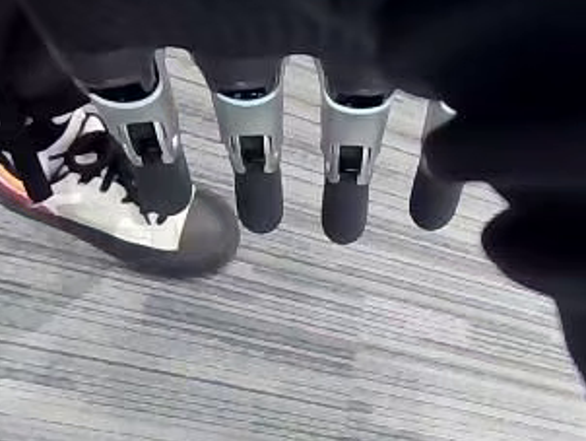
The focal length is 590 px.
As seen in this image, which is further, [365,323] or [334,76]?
[365,323]

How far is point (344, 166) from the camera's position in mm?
166

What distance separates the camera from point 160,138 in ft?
0.498

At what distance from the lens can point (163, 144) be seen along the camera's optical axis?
0.154 m

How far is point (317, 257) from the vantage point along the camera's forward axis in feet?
1.996

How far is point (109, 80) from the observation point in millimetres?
124

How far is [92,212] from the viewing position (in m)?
0.526

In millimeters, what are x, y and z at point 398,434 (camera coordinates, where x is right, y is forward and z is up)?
(107, 577, -218)

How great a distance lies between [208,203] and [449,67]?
1.698ft

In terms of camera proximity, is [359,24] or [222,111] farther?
[222,111]

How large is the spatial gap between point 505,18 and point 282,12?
35 millimetres

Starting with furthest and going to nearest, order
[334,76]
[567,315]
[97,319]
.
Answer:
[97,319] → [334,76] → [567,315]

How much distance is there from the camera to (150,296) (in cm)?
55.6

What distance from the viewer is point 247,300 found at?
57.8cm

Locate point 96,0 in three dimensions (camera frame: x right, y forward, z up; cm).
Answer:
(-2.9, 9.3, 3.2)

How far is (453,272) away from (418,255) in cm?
4.5

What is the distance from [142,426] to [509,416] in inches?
15.01

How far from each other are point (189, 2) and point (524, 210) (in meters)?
0.056

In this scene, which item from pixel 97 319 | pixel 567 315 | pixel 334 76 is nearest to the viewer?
pixel 567 315

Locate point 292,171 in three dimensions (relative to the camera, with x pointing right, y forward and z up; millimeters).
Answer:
(-1, 628, 49)

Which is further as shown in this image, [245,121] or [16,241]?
[16,241]

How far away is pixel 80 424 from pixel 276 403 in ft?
0.573

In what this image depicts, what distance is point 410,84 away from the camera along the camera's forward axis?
0.279 ft
